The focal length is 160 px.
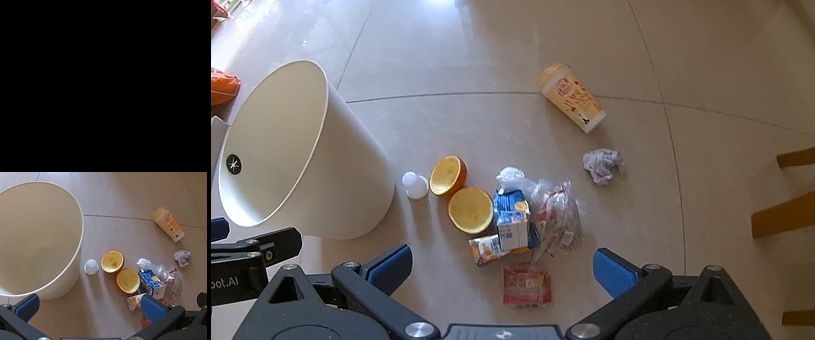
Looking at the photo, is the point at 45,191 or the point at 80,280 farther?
the point at 80,280

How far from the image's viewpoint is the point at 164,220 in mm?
554

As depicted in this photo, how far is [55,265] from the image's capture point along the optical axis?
497mm

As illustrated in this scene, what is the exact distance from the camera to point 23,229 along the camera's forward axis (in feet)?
1.299

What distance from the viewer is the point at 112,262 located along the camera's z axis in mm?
485

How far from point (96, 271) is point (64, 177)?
1.530 feet

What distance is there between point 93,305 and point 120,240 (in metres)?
0.245

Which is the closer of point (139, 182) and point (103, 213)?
point (103, 213)

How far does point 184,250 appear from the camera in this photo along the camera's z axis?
573 millimetres

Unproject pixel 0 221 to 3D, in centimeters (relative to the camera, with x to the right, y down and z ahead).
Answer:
(-24.5, -8.5, 31.4)

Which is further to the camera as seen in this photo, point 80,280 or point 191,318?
point 80,280

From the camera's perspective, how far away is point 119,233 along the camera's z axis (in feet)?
1.869

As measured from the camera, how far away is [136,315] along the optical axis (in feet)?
1.557

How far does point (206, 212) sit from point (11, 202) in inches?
33.26

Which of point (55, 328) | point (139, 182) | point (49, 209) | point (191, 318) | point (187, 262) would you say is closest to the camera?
point (191, 318)

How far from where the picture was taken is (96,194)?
626 mm

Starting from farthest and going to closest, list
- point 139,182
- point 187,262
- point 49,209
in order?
point 139,182, point 187,262, point 49,209

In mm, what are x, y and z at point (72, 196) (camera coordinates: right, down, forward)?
(-57, -112, 277)

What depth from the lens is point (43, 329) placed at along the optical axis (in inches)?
16.86

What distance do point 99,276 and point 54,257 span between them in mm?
161

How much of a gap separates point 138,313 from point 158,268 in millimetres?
161

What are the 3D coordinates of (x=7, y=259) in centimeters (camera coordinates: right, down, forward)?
(-26.1, 0.8, 37.5)

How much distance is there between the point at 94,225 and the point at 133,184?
0.294 meters
